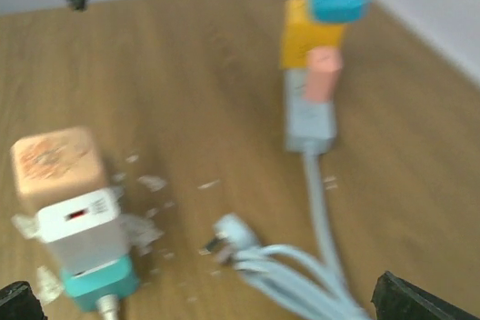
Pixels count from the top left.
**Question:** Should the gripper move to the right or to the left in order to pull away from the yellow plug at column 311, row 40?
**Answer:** left

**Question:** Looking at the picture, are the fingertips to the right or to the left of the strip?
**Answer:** left

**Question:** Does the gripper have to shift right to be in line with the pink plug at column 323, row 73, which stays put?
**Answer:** yes

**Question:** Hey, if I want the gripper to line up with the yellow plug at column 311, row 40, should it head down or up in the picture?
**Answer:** up

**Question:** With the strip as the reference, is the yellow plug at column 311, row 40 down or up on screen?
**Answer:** up

